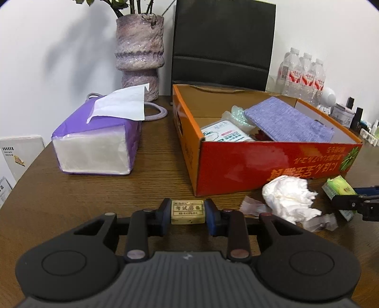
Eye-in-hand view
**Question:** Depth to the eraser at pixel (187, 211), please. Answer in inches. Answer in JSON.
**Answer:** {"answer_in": 5.6}

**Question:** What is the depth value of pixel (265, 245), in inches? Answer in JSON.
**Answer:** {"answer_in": 3.0}

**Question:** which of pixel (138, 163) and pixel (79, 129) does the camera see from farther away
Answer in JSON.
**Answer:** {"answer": "pixel (138, 163)"}

